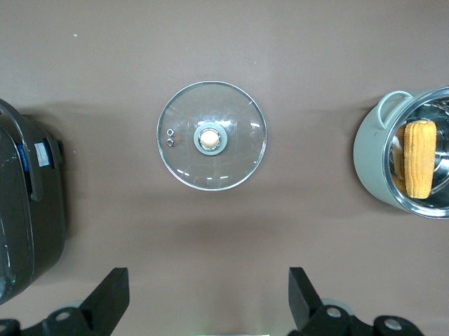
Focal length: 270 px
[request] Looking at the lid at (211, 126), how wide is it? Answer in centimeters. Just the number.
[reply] 23.8
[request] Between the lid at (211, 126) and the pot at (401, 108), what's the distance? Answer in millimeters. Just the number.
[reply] 353
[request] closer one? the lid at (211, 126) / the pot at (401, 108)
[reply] pot
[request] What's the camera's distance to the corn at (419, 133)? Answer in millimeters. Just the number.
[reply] 488
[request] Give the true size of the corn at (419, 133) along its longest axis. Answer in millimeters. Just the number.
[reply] 146
